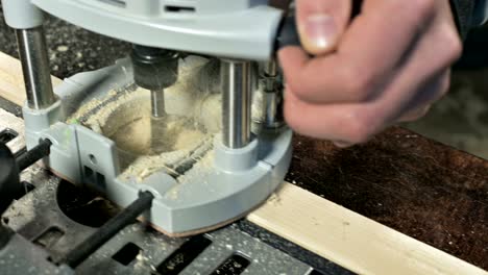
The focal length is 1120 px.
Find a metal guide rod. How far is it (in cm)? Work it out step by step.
Position in the image: (236, 102)
Edge pixels: (236, 148), (237, 60)
Size in the image = √((237 - 236)² + (148 - 60)²) = 88 px
Actual size ≈ 5.3 cm
Distance from the camera = focal length × actual size / size in the image = 1120 × 5.3 / 88 = 67.5 cm
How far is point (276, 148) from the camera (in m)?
0.73
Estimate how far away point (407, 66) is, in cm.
58.5
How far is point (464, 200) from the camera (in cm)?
75.1
